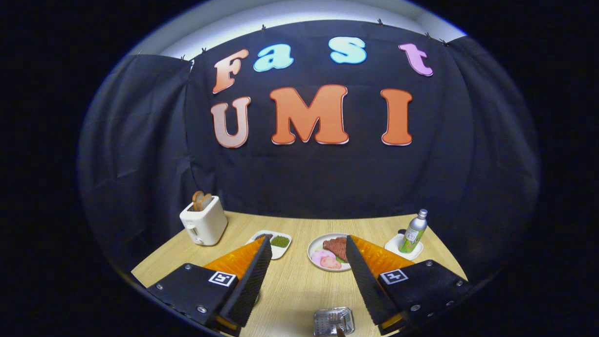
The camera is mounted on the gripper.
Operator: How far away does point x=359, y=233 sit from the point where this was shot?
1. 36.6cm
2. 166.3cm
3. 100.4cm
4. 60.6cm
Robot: 4.
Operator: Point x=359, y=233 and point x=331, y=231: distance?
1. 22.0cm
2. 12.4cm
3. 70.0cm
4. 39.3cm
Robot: 2.
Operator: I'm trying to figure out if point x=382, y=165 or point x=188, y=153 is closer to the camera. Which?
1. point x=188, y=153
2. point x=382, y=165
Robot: 2.
